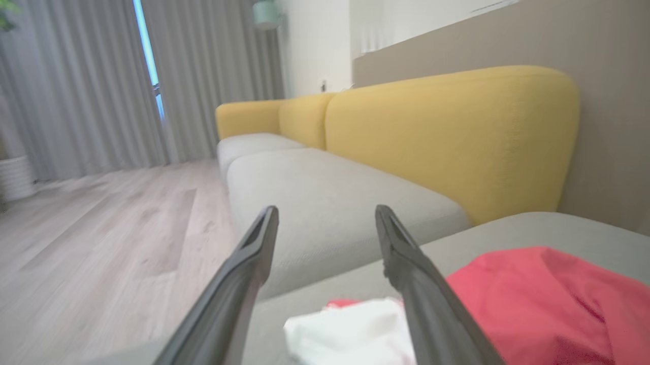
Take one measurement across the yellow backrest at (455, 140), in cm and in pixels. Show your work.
Physical size ≈ 42.4 cm
Edges: (446, 74), (465, 211)
Apparent size = √((465 - 446)² + (211 - 74)²) = 138 px
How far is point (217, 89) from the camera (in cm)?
300.1
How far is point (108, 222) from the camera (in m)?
1.48
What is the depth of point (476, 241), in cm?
42.7
